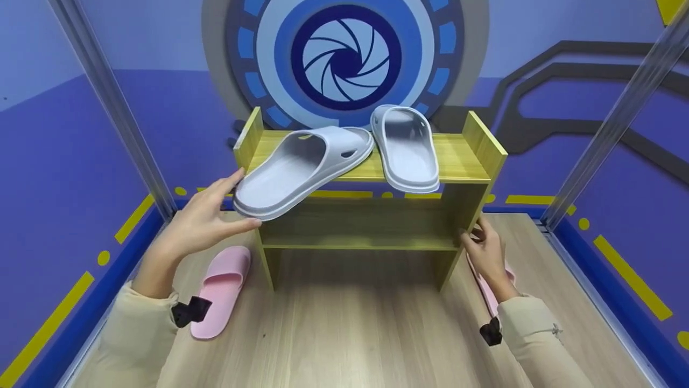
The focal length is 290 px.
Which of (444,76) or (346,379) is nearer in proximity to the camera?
(346,379)

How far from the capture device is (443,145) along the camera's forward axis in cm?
54.1

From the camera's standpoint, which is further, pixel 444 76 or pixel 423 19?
pixel 444 76

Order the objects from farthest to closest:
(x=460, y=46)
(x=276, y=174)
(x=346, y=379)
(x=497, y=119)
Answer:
1. (x=497, y=119)
2. (x=460, y=46)
3. (x=346, y=379)
4. (x=276, y=174)

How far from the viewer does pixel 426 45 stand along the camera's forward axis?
607mm

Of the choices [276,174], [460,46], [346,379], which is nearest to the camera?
[276,174]

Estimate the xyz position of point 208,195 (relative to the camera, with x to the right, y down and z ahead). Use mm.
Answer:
(-159, 9, 343)

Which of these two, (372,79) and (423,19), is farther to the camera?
(372,79)

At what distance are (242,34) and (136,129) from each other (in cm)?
39.2

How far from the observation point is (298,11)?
0.567m

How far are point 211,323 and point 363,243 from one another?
36.4 centimetres

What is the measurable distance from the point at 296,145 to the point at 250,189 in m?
0.126

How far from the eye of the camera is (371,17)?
0.574 meters

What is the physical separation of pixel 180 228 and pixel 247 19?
0.464 m

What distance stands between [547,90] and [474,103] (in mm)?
165

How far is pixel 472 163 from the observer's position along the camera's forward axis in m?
0.494

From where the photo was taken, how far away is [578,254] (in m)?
0.823

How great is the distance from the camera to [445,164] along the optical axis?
1.615 feet

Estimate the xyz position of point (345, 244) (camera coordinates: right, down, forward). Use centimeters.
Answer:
(1.0, 11.2, 57.5)

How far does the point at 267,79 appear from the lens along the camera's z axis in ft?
2.164

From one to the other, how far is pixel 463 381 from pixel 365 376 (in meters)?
0.189

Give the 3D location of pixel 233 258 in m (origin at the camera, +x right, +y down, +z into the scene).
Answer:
(-0.266, 0.173, 0.708)

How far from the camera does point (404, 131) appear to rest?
56.2 cm
